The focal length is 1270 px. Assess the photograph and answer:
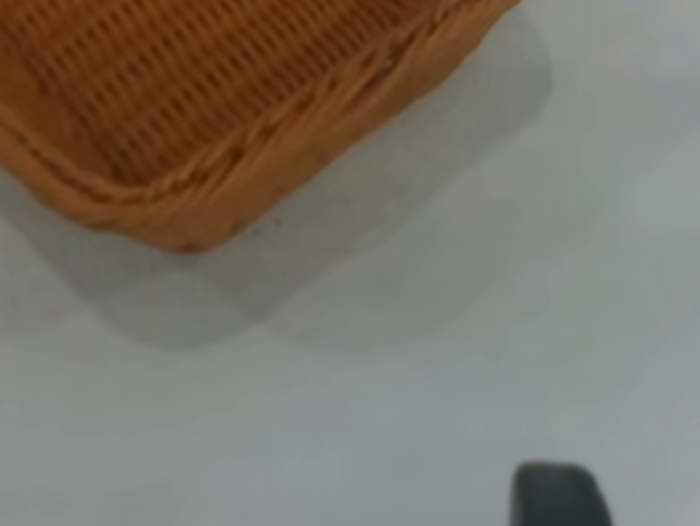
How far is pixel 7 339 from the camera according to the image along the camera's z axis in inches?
17.48

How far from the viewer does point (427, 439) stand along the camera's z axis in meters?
0.432

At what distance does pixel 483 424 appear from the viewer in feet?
1.427

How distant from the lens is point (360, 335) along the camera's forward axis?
44.8 cm

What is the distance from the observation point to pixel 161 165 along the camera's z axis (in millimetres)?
459

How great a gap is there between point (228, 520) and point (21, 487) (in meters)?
0.070

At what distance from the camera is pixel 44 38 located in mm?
481

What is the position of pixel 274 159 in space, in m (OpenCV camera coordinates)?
(-0.022, -0.030, 0.367)

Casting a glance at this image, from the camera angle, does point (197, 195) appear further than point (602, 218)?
No

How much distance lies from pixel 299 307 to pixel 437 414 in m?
0.062

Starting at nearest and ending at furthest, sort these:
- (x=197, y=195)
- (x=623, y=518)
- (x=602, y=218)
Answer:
(x=197, y=195) < (x=623, y=518) < (x=602, y=218)

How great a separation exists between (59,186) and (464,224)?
164 mm

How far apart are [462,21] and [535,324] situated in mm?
119

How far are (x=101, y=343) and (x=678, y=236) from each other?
21.1cm

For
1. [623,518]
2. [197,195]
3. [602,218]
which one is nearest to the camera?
[197,195]

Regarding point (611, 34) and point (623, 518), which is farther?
point (611, 34)

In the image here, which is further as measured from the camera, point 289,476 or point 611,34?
point 611,34

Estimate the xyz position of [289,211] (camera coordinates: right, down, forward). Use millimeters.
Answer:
(-22, -19, 466)

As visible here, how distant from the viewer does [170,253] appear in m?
0.458

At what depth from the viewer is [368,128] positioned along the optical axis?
1.541 feet

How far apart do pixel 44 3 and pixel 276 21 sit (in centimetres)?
8.9

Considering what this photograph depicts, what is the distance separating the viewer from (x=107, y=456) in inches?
16.83

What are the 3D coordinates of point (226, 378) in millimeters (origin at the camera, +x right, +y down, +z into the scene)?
(-43, 40, 440)
